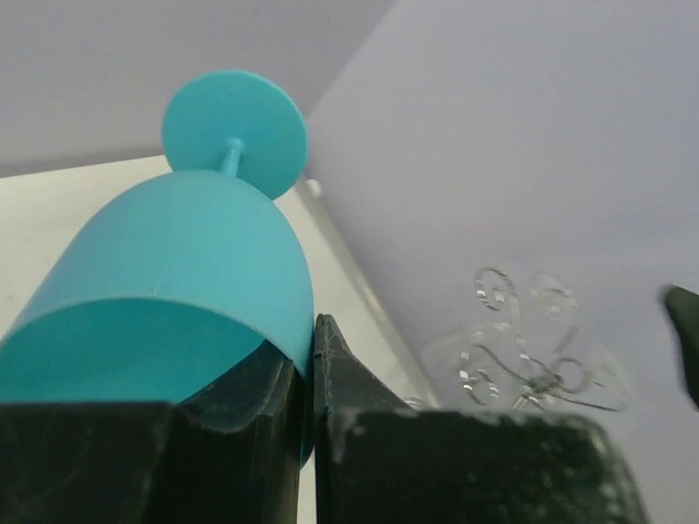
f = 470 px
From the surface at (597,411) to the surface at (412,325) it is 32.7 centimetres.
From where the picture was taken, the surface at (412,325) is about 89.6 centimetres away.
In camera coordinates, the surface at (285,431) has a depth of 8.2 centimetres.
